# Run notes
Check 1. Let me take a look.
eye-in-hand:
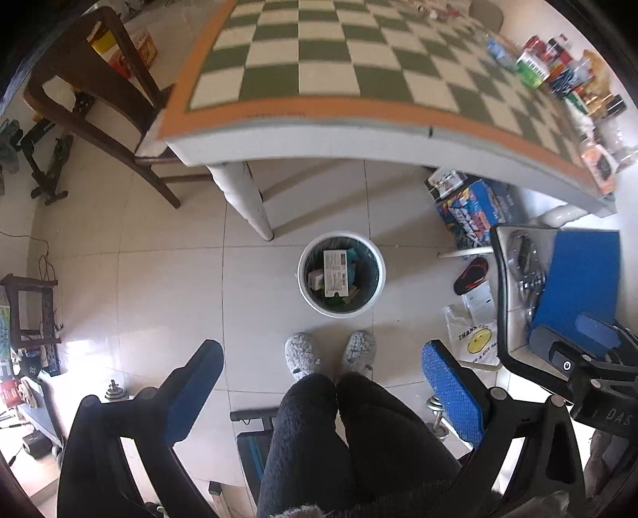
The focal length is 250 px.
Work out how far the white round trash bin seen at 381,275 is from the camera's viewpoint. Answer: 684 mm
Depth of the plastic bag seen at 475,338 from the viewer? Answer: 850 mm
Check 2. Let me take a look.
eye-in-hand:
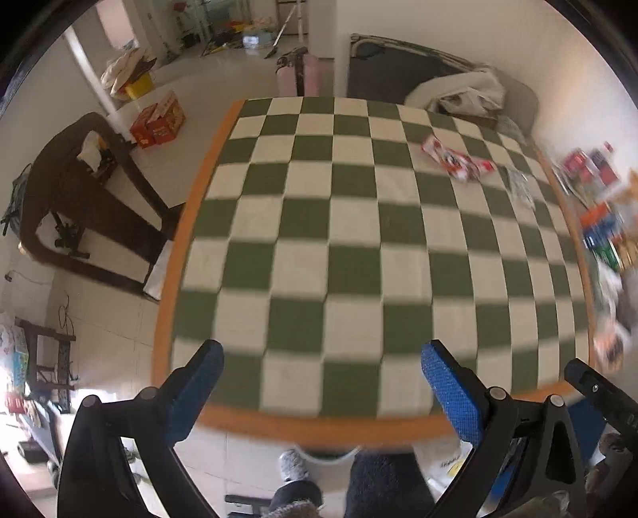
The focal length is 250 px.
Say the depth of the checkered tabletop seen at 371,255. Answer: 335 mm
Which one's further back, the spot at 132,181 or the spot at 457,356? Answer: The spot at 132,181
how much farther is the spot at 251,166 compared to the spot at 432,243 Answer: 52 mm
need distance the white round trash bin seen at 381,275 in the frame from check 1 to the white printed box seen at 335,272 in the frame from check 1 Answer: 141 mm
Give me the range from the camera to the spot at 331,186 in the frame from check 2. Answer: 376 mm
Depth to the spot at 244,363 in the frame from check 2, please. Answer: 287 mm
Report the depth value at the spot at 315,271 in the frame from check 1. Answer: 755 mm
